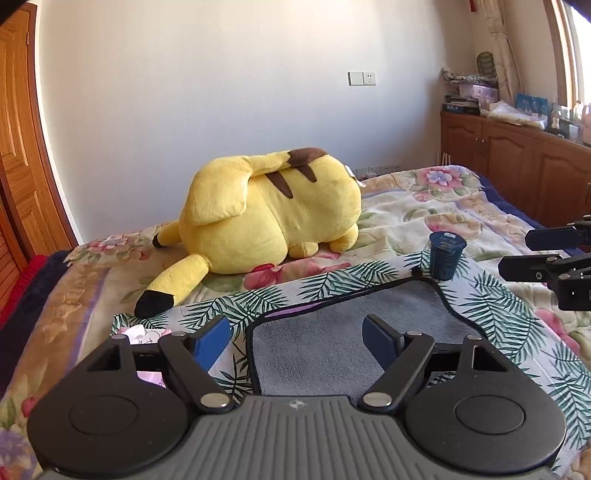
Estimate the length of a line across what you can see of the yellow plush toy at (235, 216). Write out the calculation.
Real size ≈ 22.2 cm
Edges: (216, 159), (253, 269)
Size in pixels = √((253 − 216)² + (269 − 159)²) = 116 px
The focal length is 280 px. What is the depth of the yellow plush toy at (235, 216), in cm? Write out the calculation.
Distance = focal length × real size ÷ size in pixels = 280 × 22.2 ÷ 116 = 53.6 cm
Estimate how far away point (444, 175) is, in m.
0.836
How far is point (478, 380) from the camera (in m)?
0.060
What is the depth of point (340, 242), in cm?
57.8
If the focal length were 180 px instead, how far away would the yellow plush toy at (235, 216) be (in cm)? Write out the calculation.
Distance = focal length × real size ÷ size in pixels = 180 × 22.2 ÷ 116 = 34.4 cm
